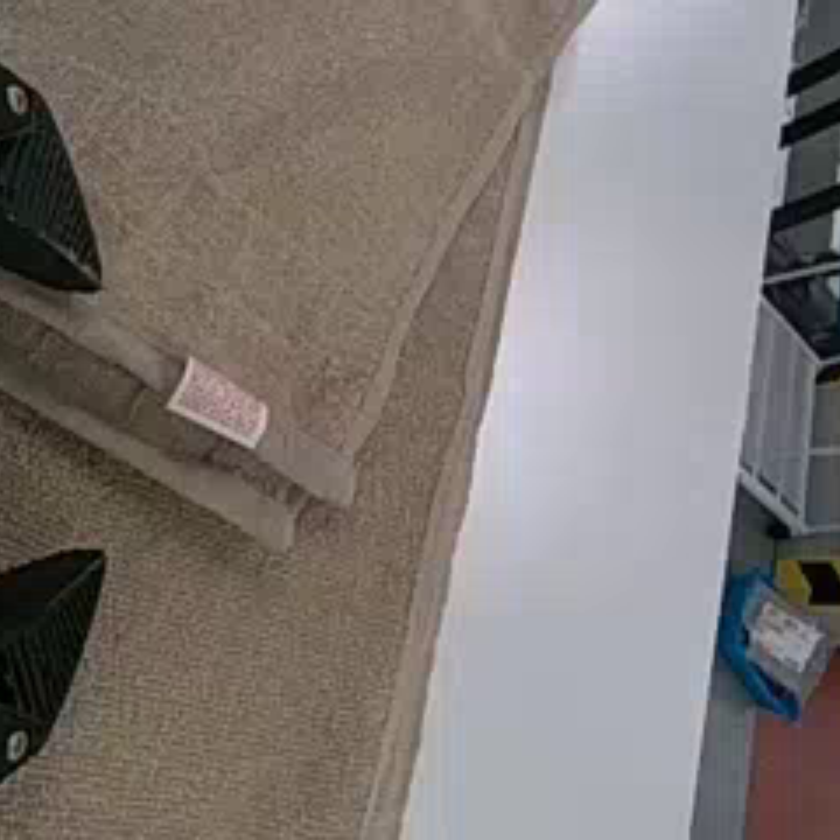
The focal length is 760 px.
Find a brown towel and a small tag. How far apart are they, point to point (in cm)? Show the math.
Brown towel: pixel (236, 736), depth ≈ 21.5 cm
Small tag: pixel (211, 400), depth ≈ 20.9 cm
Difference across the image ≈ 9.6 cm
Depth difference = 21.5 − 20.9 = 0.6 cm
Straight-line distance = √(difference across the image² + depth difference²) = √(9.6² + 0.6²) = 9.6 cm
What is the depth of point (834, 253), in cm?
243.2
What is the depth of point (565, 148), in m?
0.38
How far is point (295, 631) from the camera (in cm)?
23.1
